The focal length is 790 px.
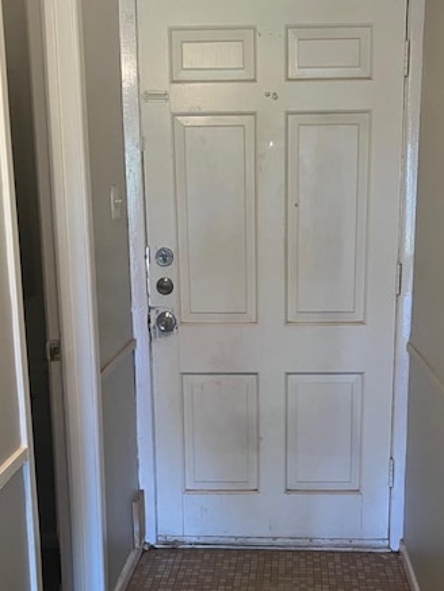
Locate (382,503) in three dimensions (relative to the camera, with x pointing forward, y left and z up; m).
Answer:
(2.93, -0.62, -0.80)

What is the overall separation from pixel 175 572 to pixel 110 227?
1254 mm

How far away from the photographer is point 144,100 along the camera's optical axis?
112 inches

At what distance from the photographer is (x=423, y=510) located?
8.17 feet

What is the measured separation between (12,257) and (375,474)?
5.87ft

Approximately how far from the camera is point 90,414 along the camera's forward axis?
91.6 inches

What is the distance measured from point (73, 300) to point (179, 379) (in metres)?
0.75

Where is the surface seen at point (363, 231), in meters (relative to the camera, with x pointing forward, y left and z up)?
(2.82, -0.50, 0.22)

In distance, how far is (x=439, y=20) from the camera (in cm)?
247

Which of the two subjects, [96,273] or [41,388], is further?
[41,388]

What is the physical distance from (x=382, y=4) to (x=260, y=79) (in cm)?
46

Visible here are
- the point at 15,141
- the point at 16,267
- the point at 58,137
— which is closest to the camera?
the point at 16,267

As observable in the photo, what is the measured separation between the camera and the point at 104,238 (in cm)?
254

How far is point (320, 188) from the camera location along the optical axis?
281 centimetres

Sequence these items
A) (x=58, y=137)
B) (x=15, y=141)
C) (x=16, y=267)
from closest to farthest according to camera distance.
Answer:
(x=16, y=267)
(x=58, y=137)
(x=15, y=141)

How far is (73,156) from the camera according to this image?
2254mm

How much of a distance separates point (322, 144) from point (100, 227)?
0.85m

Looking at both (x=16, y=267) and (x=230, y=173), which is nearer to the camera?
(x=16, y=267)

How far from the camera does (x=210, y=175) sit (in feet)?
9.32

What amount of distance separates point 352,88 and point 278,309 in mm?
789

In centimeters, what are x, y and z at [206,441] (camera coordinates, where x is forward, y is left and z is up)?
(295, 6, -56)

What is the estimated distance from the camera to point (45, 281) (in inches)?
91.8

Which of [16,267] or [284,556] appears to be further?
[284,556]
